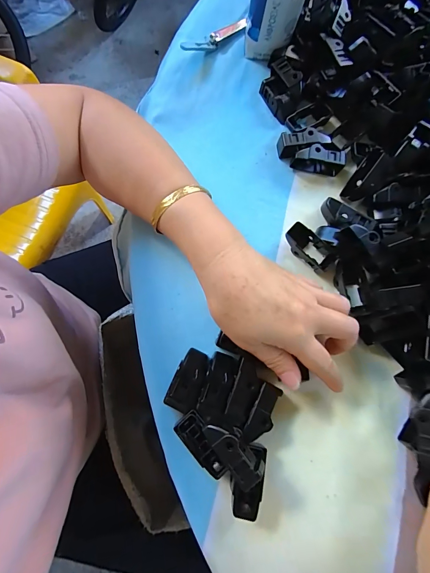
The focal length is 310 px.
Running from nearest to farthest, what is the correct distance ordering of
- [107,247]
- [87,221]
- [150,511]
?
[150,511]
[107,247]
[87,221]

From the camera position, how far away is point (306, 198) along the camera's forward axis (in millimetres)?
315

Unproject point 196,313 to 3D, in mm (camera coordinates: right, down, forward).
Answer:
(-18, 23, 287)

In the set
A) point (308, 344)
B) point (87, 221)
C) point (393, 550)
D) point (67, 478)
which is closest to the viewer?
point (308, 344)

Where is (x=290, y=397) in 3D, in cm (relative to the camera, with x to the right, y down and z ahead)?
(6.3, 9.3, 28.4)

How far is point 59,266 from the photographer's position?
0.550 m

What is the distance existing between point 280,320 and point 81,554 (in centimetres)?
47.6

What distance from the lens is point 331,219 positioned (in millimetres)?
304

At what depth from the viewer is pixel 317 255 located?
307 millimetres

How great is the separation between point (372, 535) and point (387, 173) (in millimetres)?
305

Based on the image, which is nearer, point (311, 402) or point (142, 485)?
point (311, 402)

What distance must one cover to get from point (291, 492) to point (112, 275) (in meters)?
0.439

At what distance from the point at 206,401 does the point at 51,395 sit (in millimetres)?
141

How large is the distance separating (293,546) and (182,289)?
217 millimetres

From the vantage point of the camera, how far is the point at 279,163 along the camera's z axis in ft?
1.046

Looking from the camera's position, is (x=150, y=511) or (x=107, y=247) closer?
(x=150, y=511)

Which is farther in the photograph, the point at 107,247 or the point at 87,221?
the point at 87,221

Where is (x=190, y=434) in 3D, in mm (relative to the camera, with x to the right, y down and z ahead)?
(-21, 115, 256)

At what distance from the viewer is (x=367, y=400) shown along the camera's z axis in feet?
0.942

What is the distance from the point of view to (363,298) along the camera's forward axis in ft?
0.977

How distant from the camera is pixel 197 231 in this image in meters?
0.228

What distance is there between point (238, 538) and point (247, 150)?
0.343m

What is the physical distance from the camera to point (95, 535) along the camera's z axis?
436 mm
